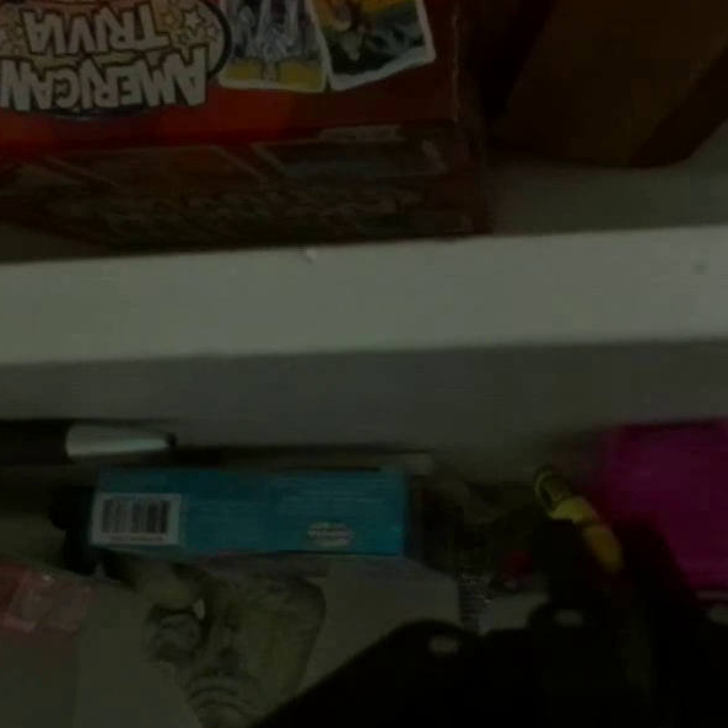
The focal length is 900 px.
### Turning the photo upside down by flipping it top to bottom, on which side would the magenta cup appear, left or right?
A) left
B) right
B)

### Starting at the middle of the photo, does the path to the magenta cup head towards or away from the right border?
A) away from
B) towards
B)

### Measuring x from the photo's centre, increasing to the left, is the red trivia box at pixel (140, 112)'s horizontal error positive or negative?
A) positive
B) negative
A)

